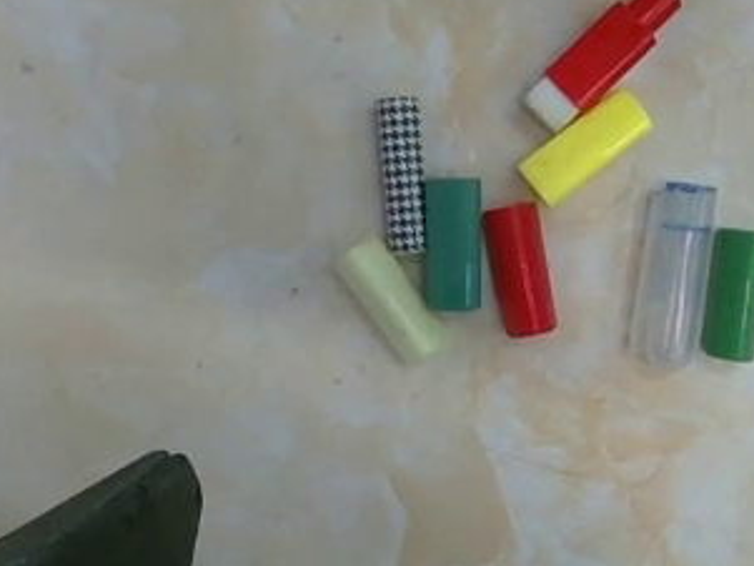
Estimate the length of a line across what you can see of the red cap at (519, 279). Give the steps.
Real size ≈ 2.9 cm
Edges: (508, 207), (528, 333)
Size in the image = √((528 - 508)² + (333 - 207)²) = 128 px
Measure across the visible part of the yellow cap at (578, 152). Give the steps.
Real size ≈ 3.0 cm
Edges: (535, 187), (639, 105)
Size in the image = √((639 - 535)² + (187 - 105)²) = 132 px
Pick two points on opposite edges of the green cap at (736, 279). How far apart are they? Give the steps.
Real size ≈ 3.0 cm
Edges: (724, 359), (745, 228)
Size in the image = √((745 - 724)² + (359 - 228)²) = 133 px
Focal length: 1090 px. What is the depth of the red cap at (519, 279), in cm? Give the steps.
Distance = focal length × real size / size in the image = 1090 × 2.9 / 128 = 24.7 cm
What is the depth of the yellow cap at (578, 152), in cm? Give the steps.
Distance = focal length × real size / size in the image = 1090 × 3.0 / 132 = 24.8 cm
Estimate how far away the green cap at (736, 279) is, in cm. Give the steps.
Distance = focal length × real size / size in the image = 1090 × 3.0 / 133 = 24.6 cm
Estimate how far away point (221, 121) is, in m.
0.252
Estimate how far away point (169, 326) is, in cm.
25.7
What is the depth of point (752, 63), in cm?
25.2
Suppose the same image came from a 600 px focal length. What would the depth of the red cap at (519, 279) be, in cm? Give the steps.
Distance = focal length × real size / size in the image = 600 × 2.9 / 128 = 13.6 cm
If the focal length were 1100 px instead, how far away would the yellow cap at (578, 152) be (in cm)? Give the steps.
Distance = focal length × real size / size in the image = 1100 × 3.0 / 132 = 25.0 cm
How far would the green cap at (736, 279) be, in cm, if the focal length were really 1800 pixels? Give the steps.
Distance = focal length × real size / size in the image = 1800 × 3.0 / 133 = 40.6 cm
